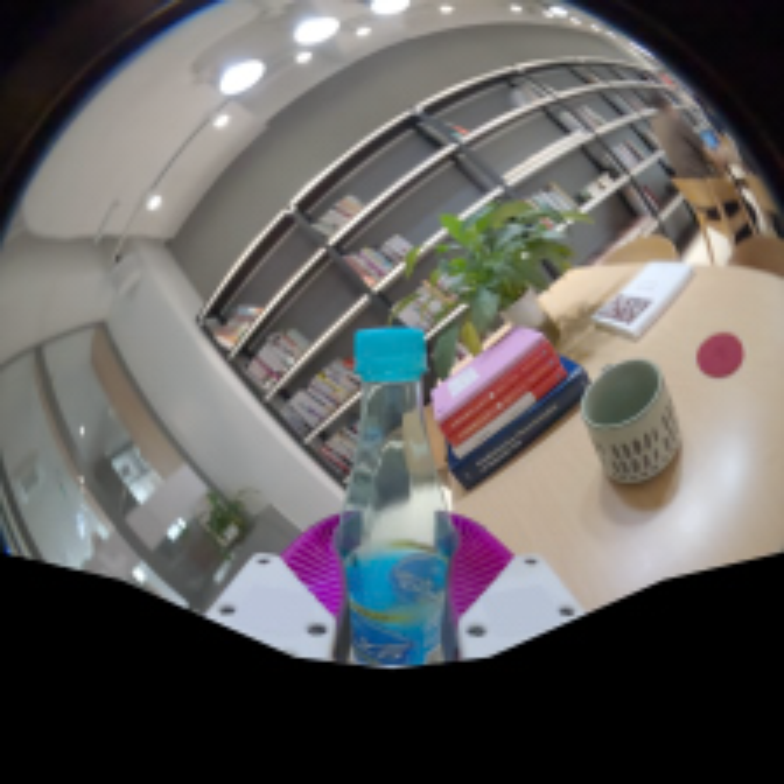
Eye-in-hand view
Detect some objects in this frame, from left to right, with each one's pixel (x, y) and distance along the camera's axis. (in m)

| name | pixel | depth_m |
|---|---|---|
| green potted plant | [225, 519] | 2.029 |
| pink book | [446, 400] | 0.482 |
| green potted plant | [491, 264] | 0.511 |
| red book | [540, 355] | 0.399 |
| dark blue book | [551, 407] | 0.403 |
| red book | [551, 372] | 0.402 |
| green ceramic mug | [628, 414] | 0.260 |

